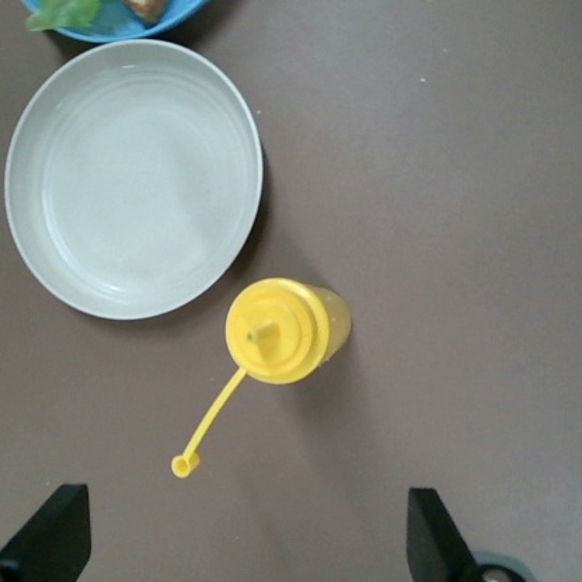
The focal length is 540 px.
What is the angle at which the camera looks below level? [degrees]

77°.

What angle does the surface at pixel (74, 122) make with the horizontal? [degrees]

15°.

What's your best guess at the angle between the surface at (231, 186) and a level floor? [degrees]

16°.

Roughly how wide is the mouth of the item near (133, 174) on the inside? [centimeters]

18.7 cm.

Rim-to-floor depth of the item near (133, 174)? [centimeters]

1.9 cm.

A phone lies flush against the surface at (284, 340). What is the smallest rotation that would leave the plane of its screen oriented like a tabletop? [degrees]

7°.

